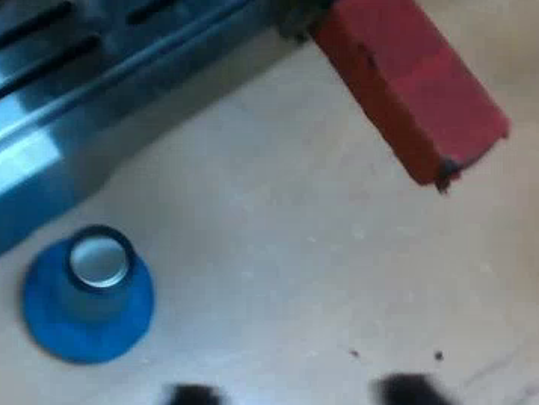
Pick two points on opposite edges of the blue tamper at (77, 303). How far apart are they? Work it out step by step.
Actual span ≈ 5.1 cm
Edges: (27, 329), (147, 269)
Span in pixels = sqrt((147 - 27)^2 + (329 - 269)^2) = 134 px
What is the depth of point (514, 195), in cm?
42.9
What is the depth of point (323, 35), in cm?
21.0
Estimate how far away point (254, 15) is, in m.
0.358
